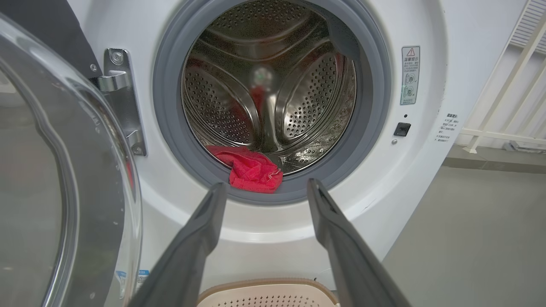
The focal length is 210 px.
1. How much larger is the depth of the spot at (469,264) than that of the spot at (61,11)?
roughly 19.6 inches
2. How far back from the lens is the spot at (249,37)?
roughly 20.4 inches
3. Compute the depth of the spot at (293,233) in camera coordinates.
roughly 15.5 inches
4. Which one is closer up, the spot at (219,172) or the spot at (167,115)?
the spot at (167,115)
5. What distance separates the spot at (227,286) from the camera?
roughly 15.1 inches
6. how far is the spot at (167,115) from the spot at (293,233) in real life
roughly 11.8 inches
